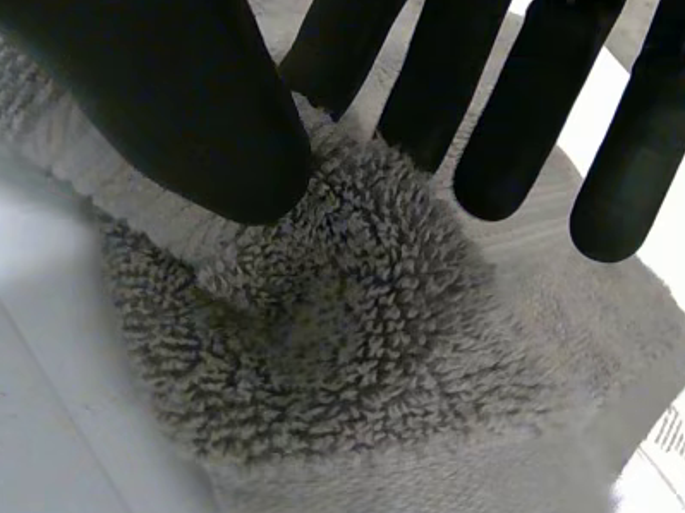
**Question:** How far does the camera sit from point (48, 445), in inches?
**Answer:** Approximately 5.0 in

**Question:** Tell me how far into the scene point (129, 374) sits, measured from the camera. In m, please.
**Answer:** Approximately 0.140 m

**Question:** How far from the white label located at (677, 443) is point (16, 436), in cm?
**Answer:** Approximately 21.8 cm

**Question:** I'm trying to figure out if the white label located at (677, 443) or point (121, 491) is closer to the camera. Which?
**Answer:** Point (121, 491)

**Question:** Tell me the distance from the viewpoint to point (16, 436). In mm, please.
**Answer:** Approximately 124 mm

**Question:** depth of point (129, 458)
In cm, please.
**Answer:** Approximately 13.2 cm

